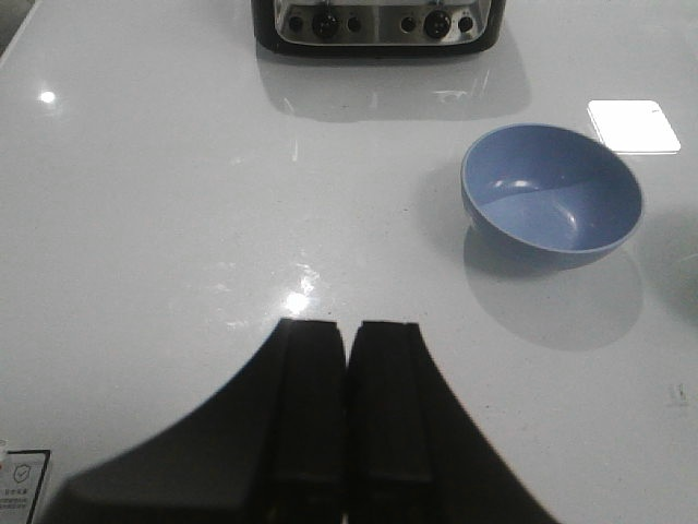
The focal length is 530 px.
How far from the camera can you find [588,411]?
35.7cm

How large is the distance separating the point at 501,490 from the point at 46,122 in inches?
22.30

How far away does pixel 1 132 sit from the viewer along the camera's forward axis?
0.512m

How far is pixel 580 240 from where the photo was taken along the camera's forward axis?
0.433 m

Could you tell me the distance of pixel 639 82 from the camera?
582mm

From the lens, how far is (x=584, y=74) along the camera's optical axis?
0.588 m

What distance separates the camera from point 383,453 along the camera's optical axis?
0.077 m

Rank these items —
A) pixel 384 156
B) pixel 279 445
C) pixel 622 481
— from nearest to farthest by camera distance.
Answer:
pixel 279 445 < pixel 622 481 < pixel 384 156

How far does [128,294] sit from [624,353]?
364 mm

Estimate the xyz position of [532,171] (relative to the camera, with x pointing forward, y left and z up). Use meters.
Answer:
(0.466, -0.159, 0.057)

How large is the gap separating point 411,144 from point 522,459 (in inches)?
11.54

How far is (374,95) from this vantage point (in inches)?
22.00

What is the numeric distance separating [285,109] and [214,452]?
498 mm

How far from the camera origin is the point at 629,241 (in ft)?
1.467

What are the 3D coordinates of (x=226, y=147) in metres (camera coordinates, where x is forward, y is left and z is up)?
(0.506, 0.117, 0.085)

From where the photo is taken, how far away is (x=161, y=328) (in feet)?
1.270

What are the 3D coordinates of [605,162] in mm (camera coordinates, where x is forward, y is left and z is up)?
(433, -206, 61)

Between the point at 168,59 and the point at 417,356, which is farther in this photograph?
the point at 168,59

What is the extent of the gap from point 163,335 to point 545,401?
268 mm

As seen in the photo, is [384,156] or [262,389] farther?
[384,156]

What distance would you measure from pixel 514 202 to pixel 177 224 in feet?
0.942

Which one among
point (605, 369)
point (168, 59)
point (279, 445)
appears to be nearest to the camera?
point (279, 445)

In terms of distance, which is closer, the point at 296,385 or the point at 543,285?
the point at 296,385
